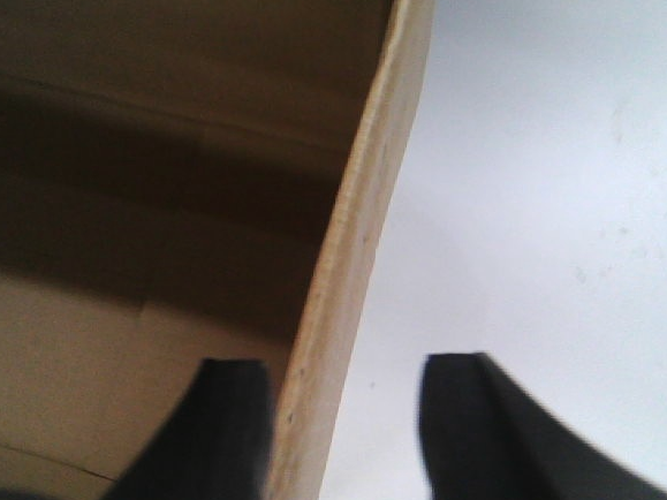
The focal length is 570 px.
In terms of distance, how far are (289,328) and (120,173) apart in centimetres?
18.0

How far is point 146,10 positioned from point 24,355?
0.831ft

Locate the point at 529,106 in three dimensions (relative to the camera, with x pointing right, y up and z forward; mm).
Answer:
(161, 118, 466)

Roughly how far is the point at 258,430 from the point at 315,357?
1.55 inches

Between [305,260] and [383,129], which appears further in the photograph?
[305,260]

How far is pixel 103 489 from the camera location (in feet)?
0.996

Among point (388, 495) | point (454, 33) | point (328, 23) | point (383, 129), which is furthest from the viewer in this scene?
point (454, 33)

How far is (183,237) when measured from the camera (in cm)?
42.2

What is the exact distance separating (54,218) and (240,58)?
0.678ft

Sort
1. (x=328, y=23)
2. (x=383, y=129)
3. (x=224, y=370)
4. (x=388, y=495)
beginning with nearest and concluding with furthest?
1. (x=224, y=370)
2. (x=383, y=129)
3. (x=328, y=23)
4. (x=388, y=495)

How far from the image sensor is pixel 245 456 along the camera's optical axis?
3.41 inches

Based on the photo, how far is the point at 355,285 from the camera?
0.223 metres

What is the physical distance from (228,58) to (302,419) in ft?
0.846

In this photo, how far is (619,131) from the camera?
1.506ft

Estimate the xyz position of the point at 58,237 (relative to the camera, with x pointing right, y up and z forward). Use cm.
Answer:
(-20.5, 0.9, 42.7)

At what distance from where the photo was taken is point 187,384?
0.337m

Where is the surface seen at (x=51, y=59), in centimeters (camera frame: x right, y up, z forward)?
(-20.1, 13.6, 40.6)

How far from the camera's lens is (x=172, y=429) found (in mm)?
88

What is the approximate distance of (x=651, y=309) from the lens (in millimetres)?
419

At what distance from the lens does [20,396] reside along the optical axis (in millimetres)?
394

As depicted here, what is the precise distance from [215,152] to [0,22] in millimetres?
159

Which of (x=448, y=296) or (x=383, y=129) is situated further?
(x=448, y=296)

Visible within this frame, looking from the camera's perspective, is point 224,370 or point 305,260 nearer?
point 224,370
